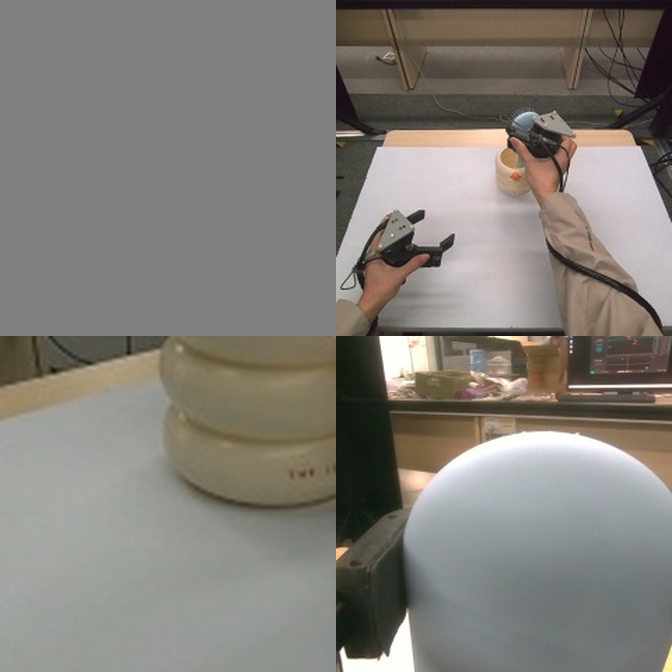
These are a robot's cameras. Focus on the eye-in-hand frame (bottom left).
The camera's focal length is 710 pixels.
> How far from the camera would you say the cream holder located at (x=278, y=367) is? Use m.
0.287 metres
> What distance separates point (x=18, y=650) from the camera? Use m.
0.249 metres
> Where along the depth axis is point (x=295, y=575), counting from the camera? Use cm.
27.9 centimetres
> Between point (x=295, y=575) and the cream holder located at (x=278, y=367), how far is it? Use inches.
3.3 inches
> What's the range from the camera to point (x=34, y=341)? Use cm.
184.8 centimetres
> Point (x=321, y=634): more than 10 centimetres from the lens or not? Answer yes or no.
Yes
